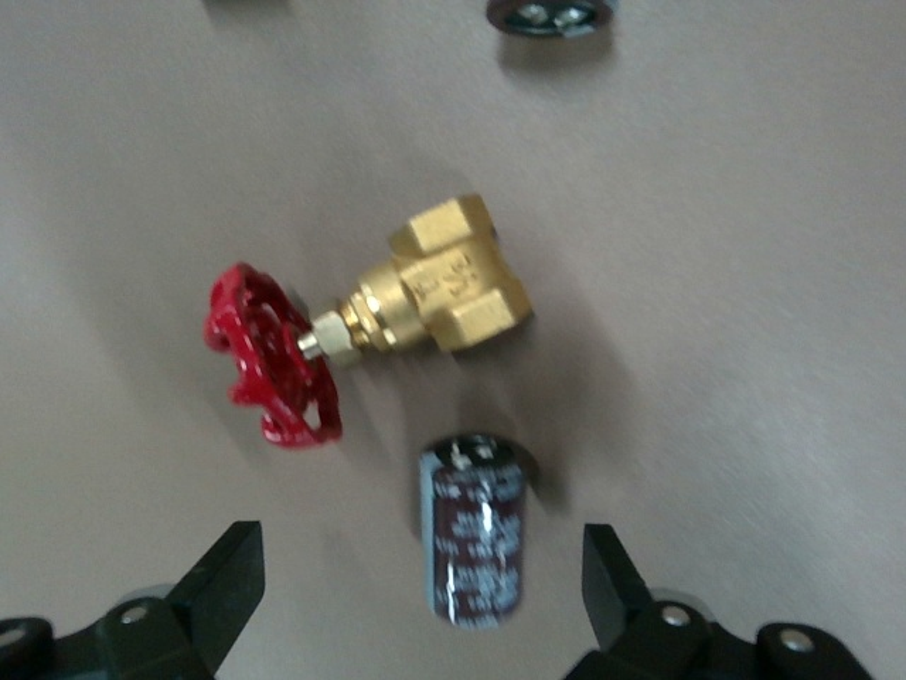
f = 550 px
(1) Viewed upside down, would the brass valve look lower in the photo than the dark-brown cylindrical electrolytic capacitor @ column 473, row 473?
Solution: Yes.
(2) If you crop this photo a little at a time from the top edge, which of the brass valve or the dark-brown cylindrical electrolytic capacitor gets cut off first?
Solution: The brass valve.
